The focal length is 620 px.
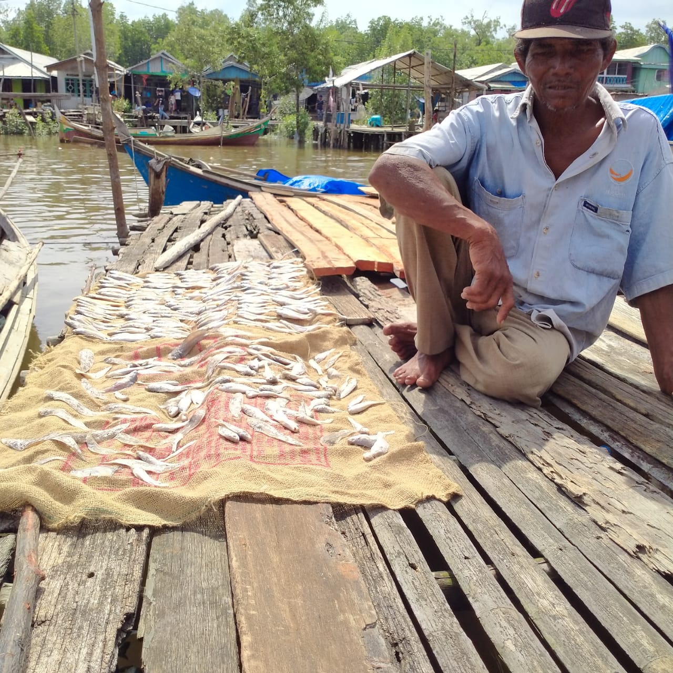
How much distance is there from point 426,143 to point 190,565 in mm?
2186

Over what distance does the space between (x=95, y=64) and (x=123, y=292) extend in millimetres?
7002

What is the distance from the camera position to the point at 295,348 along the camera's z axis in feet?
12.6

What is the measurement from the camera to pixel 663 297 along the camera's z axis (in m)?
2.97

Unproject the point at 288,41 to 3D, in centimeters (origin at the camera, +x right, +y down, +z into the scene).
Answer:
(-308, -1912, 4006)

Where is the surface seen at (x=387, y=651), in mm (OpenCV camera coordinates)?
(135, 827, 1625)

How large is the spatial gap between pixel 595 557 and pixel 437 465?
75cm

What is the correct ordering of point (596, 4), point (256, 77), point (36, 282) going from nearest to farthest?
point (596, 4), point (36, 282), point (256, 77)

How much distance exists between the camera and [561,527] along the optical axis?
216 cm

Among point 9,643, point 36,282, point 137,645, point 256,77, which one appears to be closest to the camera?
point 9,643

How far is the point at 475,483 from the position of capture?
254 cm

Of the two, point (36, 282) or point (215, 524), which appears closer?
point (215, 524)

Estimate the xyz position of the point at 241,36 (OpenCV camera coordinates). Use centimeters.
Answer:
(-618, -1956, 4028)

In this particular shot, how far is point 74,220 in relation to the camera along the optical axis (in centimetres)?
1453

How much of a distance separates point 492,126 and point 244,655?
2.68 m

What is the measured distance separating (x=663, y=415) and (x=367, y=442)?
1391 millimetres

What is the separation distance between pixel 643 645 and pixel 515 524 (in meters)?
0.60

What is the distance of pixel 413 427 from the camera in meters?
2.93

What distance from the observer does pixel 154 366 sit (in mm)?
3561

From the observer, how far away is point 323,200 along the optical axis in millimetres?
10305

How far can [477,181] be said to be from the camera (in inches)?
128

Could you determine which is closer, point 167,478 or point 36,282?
point 167,478

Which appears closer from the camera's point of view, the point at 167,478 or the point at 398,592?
the point at 398,592
